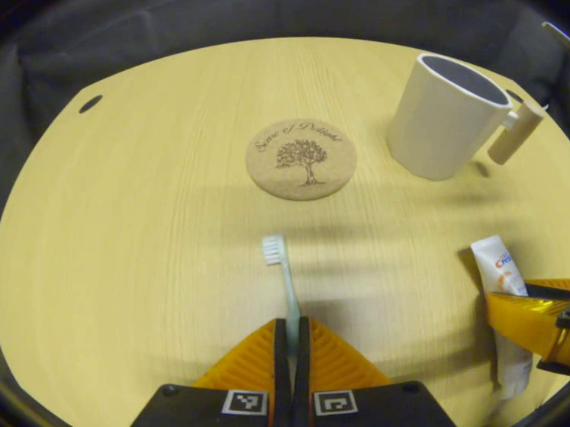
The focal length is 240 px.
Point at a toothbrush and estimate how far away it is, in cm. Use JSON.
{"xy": [273, 243], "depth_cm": 16.7}
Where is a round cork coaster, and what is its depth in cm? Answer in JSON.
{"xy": [301, 157], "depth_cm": 19.3}
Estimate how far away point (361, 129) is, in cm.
20.8
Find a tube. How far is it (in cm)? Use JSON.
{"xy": [491, 252], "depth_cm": 13.4}
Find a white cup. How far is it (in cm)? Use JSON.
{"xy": [456, 106], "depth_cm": 10.8}
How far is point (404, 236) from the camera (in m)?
0.172
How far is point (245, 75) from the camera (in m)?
0.242
